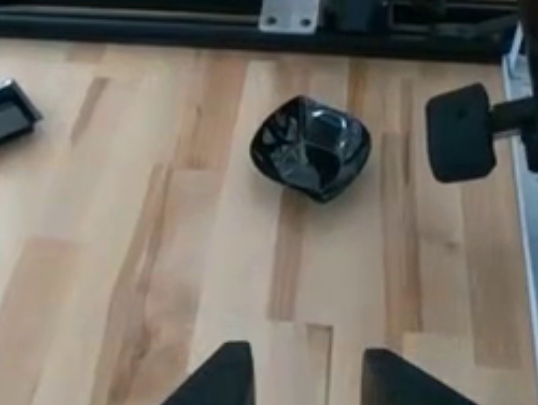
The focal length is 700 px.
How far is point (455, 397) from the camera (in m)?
0.09
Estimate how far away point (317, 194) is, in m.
0.49
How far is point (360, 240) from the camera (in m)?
0.49
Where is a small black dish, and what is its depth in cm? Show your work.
Pixel: (310, 147)
Edge pixels: (263, 123), (360, 172)
Span in the image = √((360 − 263)² + (172 − 123)²) = 109 px
Real span ≈ 8.2 cm
Distance from the camera = focal length × real span ÷ span in the image = 700 × 8.2 ÷ 109 = 52.7 cm
